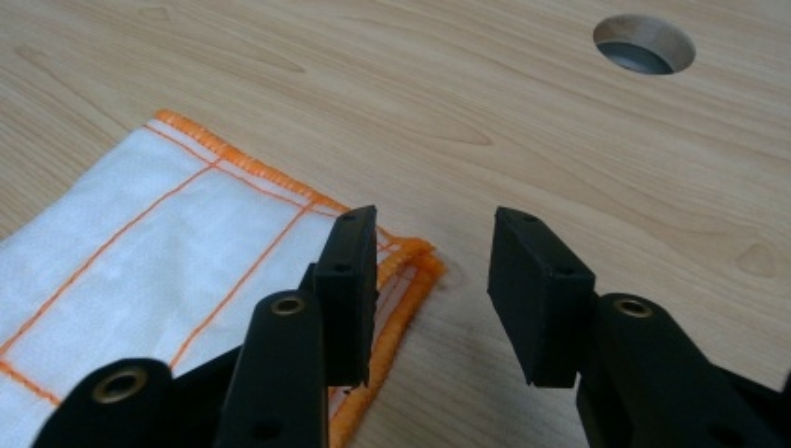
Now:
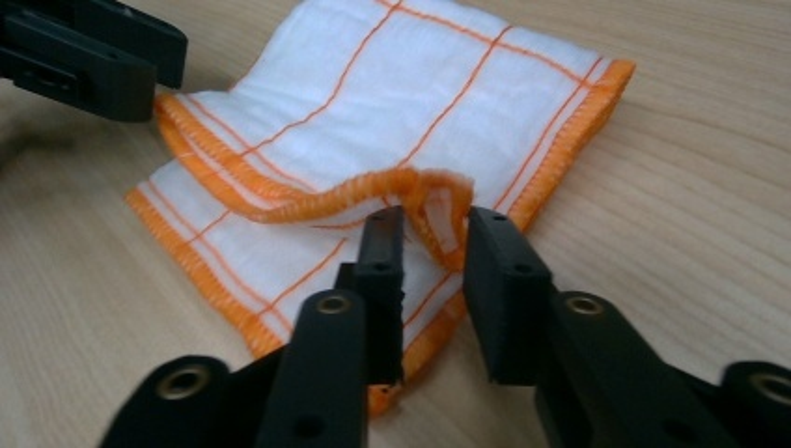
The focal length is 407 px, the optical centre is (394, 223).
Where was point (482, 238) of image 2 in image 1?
on the gripper
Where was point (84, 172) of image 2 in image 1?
out of view
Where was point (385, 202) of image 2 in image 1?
moved
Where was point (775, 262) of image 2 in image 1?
out of view
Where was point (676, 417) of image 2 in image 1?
on the gripper
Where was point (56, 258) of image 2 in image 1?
out of view
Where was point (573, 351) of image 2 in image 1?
on the gripper
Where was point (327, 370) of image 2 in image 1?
on the gripper
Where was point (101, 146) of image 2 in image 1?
out of view
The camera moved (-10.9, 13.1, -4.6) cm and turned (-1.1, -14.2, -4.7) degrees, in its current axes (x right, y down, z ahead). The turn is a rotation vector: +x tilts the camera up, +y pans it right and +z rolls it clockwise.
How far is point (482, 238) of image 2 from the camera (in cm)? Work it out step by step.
In image 1: it moves with the camera, so can't triangulate
Depth ≈ 8.8 cm
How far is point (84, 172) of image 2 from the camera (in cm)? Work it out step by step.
In image 1: out of view, so can't triangulate
Depth ≈ 19.7 cm
